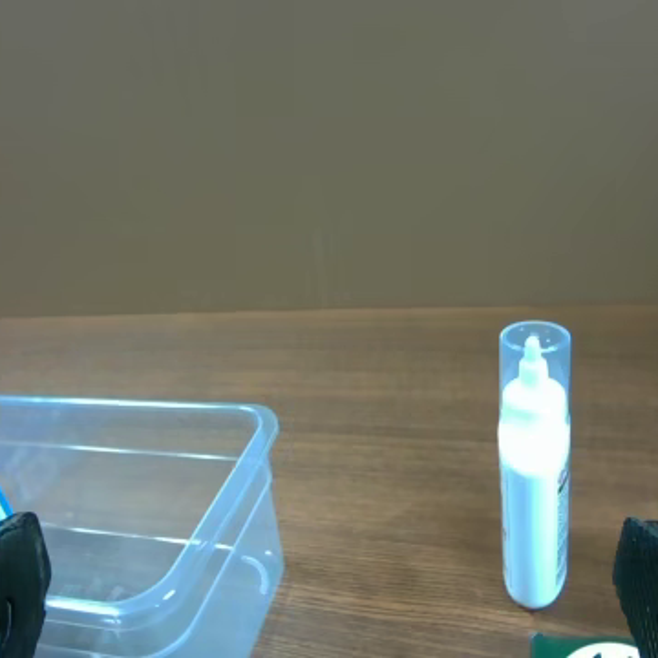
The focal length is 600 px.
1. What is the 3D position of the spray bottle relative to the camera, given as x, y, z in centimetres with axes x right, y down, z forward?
(7.8, 0.6, 24.9)
